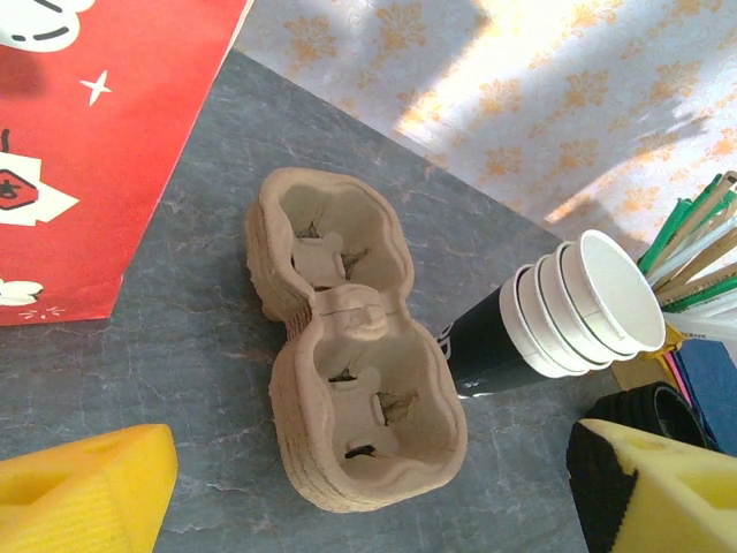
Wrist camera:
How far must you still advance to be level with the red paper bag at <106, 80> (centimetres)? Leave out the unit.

6.6

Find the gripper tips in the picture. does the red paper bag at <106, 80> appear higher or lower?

Higher

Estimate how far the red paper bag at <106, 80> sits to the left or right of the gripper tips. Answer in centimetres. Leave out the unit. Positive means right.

-7.4

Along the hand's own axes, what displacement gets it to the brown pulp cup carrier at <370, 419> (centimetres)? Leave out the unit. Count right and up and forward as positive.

[0.1, -13.4, 14.9]

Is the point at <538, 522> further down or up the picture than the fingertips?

Down

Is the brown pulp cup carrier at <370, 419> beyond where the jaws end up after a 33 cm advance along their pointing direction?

No

